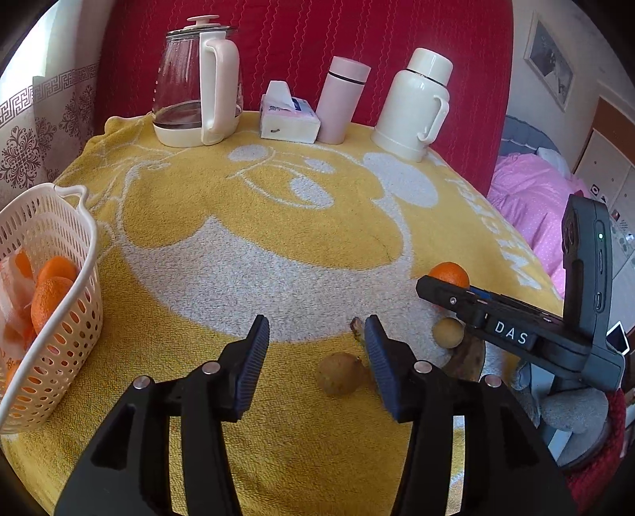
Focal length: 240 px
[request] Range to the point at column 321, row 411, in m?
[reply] The camera is 0.125m from the point at column 321, row 411.
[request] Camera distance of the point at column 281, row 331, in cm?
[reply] Looks like 15.8cm.
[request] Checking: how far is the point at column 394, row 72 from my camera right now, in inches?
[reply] Close to 25.3in.
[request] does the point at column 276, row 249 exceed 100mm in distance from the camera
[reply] Yes
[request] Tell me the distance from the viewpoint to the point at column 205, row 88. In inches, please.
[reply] It's 9.2in away.
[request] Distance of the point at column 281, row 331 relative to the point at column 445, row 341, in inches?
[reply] Roughly 4.9in.
